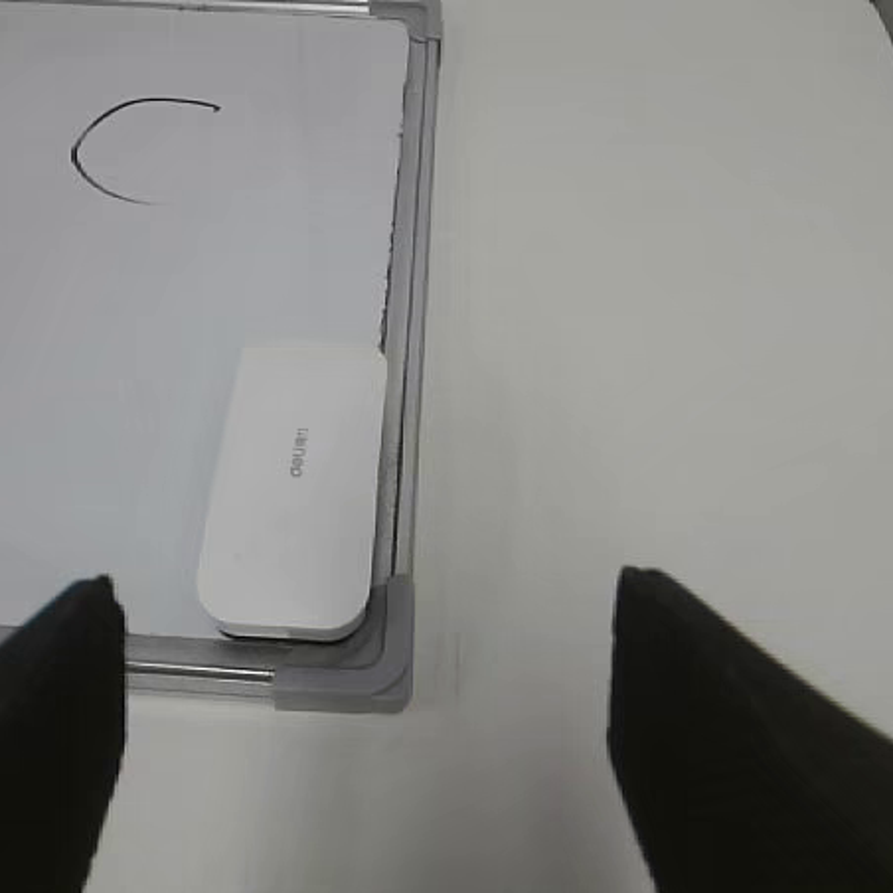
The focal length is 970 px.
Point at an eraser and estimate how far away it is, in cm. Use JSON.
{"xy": [295, 488], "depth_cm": 37.8}
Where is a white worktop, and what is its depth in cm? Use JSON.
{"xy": [688, 297], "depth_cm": 46.8}
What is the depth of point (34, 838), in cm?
9.1
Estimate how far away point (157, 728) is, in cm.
34.3
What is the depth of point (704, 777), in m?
0.095
